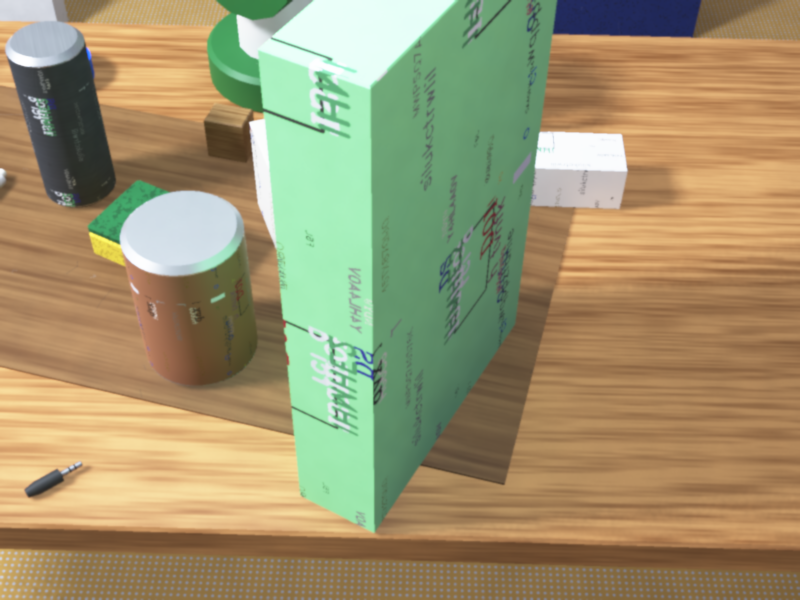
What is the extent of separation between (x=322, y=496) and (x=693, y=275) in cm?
32.6

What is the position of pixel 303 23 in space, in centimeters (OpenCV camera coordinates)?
(-3.9, -11.2, 45.1)

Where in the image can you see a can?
(62, 112)

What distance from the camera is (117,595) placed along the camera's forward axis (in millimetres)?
1309

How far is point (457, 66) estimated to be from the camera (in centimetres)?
49.3

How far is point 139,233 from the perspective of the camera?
66.4cm

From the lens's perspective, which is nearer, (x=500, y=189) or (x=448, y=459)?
(x=500, y=189)

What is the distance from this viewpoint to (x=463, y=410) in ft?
2.344

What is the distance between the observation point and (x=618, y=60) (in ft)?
3.241

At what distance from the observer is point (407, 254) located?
1.725 feet

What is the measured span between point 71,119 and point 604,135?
15.44 inches

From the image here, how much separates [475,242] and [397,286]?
0.098 metres

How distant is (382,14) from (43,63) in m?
0.373

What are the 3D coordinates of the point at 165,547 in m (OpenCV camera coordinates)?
(-0.140, 0.148, 0.667)

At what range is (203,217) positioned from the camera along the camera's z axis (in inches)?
26.56

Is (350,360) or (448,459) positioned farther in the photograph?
(448,459)

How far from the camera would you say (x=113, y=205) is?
804 mm

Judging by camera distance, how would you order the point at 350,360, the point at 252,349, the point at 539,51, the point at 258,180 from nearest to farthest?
the point at 350,360 < the point at 539,51 < the point at 252,349 < the point at 258,180
